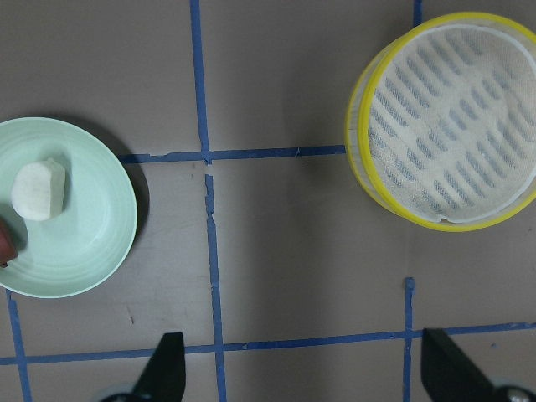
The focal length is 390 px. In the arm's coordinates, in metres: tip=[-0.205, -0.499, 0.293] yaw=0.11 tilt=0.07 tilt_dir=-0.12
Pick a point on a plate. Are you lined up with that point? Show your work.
Plate: at (71, 251)
Spot straight below the gripper: (265, 218)
Error right in the picture ≈ -0.227 m
Error up in the picture ≈ -0.033 m
Picture right, in the arm's axes = (cos(yaw), sin(yaw)) = (cos(0.11), sin(0.11)) = (0.994, 0.110)
Picture up, in the arm's axes = (-sin(yaw), cos(yaw)) = (-0.110, 0.994)
Move = error right × picture right + error up × picture up = -0.227 × (0.994, 0.110) + (-0.033) × (-0.110, 0.994) = (-0.222, -0.058) m
Goal = tip + move = (-0.205, -0.499) + (-0.222, -0.058) = (-0.427, -0.557) m
Distance to move = √((-0.222)² + (-0.058)²) = 0.229 m
Lined up (within 0.02 m)? 0.229 ≥ 0.02, so no
